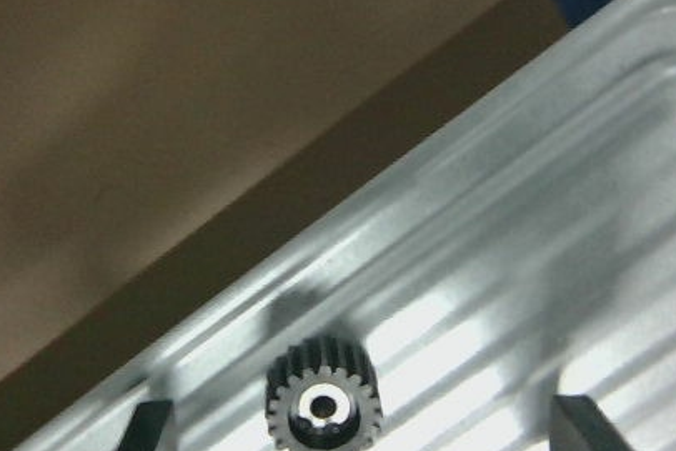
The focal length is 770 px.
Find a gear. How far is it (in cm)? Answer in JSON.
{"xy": [323, 401], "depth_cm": 14.2}
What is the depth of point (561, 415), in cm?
14.2
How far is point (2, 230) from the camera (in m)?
0.15
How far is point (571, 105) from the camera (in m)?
0.14
